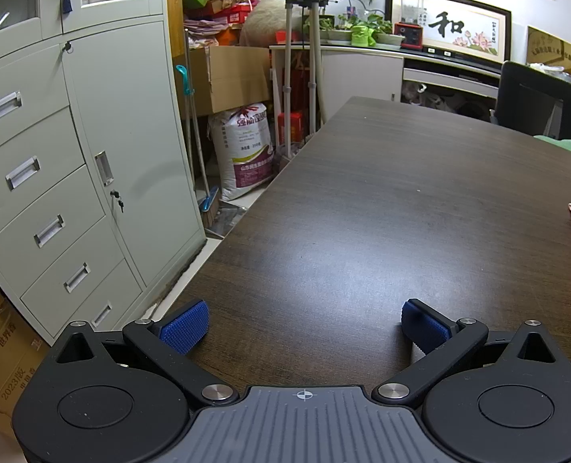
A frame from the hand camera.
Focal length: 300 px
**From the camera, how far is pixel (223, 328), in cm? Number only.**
15.5

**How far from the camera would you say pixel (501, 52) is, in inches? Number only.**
51.3

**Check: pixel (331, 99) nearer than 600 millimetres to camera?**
Nope.

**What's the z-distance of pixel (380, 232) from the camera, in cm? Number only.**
21.3

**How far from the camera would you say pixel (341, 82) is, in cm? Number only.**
140.7

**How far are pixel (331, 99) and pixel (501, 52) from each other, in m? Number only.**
1.241

